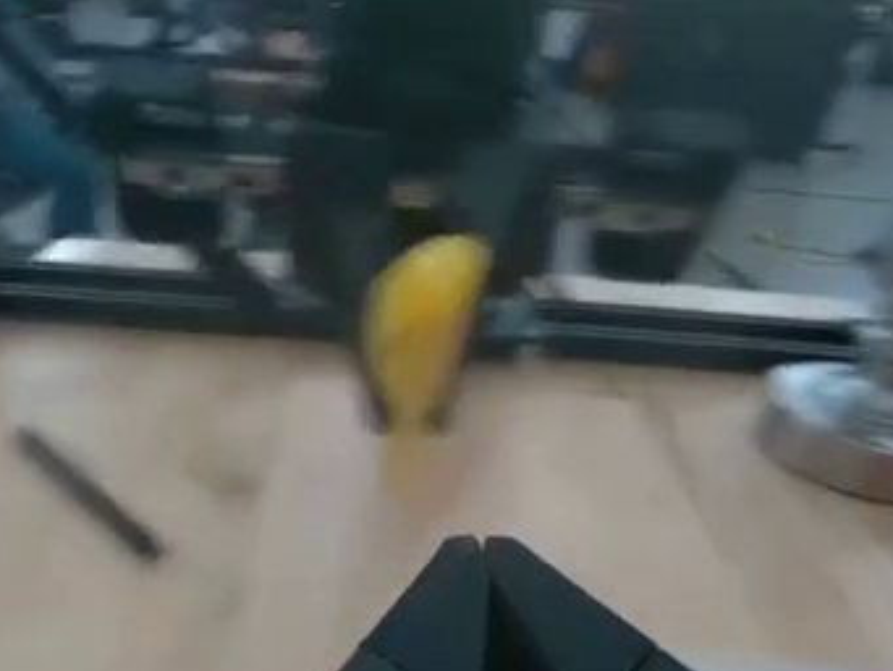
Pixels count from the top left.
left or right to line up w/ the dark pencil? left
Teleop check — nudging the hand 17 inches forward, would it still be short of the dark pencil? no
